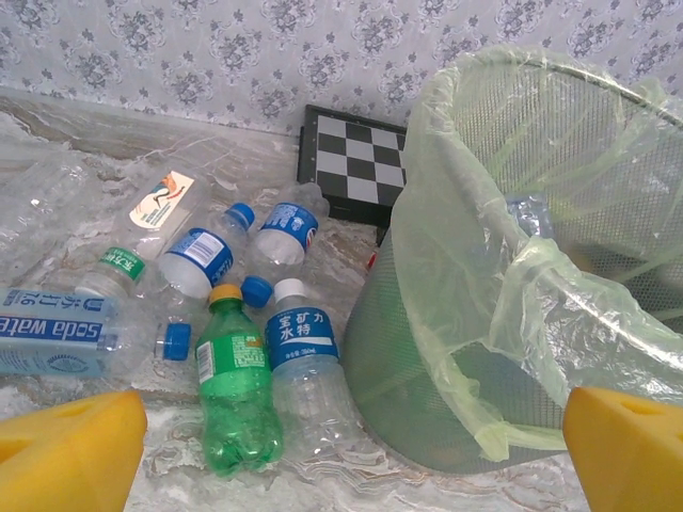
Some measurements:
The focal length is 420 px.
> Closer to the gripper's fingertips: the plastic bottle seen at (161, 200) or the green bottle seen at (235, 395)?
The green bottle
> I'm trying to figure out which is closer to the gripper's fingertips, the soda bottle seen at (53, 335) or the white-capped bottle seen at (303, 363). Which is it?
The white-capped bottle
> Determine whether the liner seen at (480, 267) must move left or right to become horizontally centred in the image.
Left
